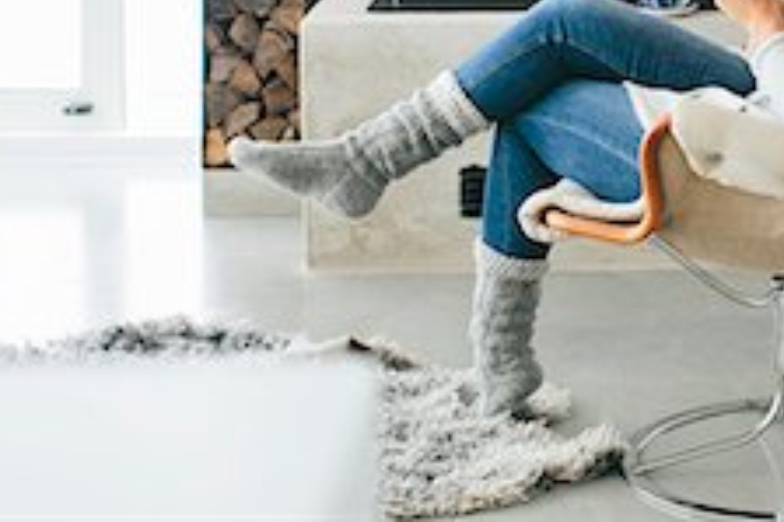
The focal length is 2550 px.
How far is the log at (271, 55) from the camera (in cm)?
539.1
